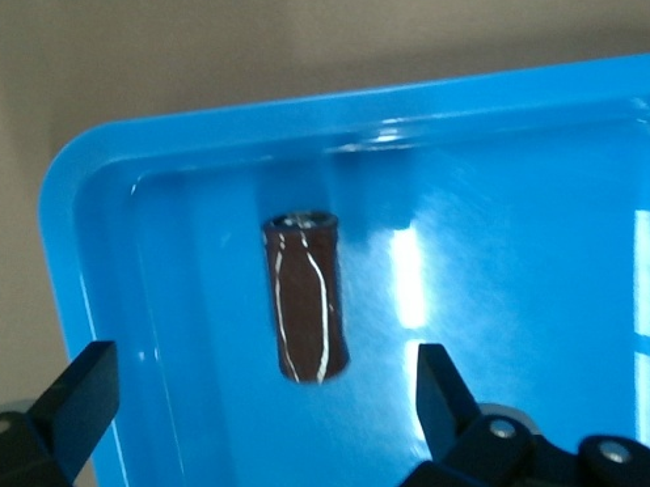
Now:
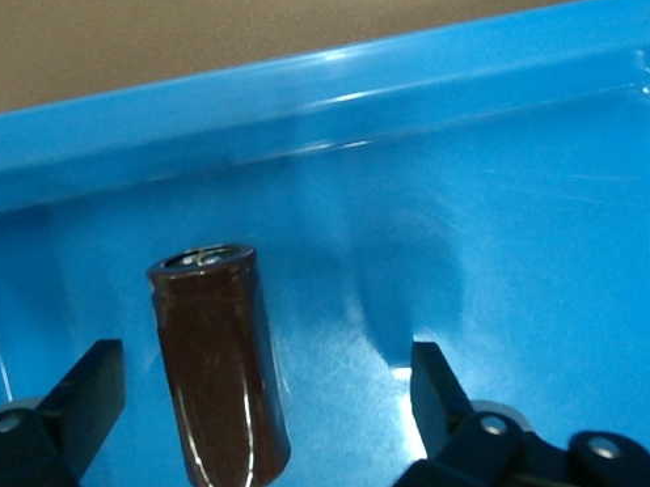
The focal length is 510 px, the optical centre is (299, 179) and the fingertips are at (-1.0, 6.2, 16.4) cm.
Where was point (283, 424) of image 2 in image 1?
[346, 340]
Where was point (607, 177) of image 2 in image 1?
[603, 182]
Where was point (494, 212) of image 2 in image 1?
[512, 200]
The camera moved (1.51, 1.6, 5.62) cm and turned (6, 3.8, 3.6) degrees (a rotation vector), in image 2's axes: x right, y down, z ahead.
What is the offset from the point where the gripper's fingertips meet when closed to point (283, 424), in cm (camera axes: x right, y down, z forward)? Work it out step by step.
Match in image 1: (346, 340)
Lens distortion: small
With the camera's turn undone = (346, 340) rotated by (-6, -3.8, -3.6) degrees = (325, 398)
Disparity in x = 325 − 283 = 42 px
Pixels from centre = 325 − 299 = 26 px
Depth = (focal length × move right − pixels from centre × move ahead) ÷ disparity = (510 × 1.51 − 26 × 5.62) ÷ 42 = (770.1 − 146.12) ÷ 42 = 623.98 ÷ 42 = 14.9 cm
Right of the camera = (x − centre x) × depth ÷ focal length = (283 − 299) × 14.9 ÷ 510 = -0.5 cm
Down from the camera = (y − centre y) × depth ÷ focal length = (424 − 179) × 14.9 ÷ 510 = 7.2 cm
Offset = (right, down, depth) − fingertips = (-0.5, 7.2, 14.9) − (-1.0, 6.2, 16.4) = (0.5, 1.0, -1.5) cm
Is that point where the fingertips would close? yes
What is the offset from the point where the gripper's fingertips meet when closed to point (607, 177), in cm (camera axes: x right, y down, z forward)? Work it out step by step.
Match in image 1: (603, 182)
Lens distortion: small
With the camera's turn undone = (603, 182) rotated by (-6, -3.8, -3.6) degrees = (561, 217)
Disparity in x = 561 − 607 = -46 px
Pixels from centre = 561 − 299 = 262 px
Depth = (focal length × move right − pixels from centre × move ahead) ÷ disparity = (510 × 1.51 − 262 × 5.62) ÷ (-46) = (770.1 − 1472.44) ÷ (-46) = -702.34 ÷ (-46) = 15.3 cm
Right of the camera = (x − centre x) × depth ÷ focal length = (607 − 299) × 15.3 ÷ 510 = 9.2 cm
Down from the camera = (y − centre y) × depth ÷ focal length = (177 − 179) × 15.3 ÷ 510 = -0.1 cm
Offset = (right, down, depth) − fingertips = (9.2, -0.1, 15.3) − (-1.0, 6.2, 16.4) = (10.2, -6.3, -1.1) cm
Is that point where the fingertips would close? no
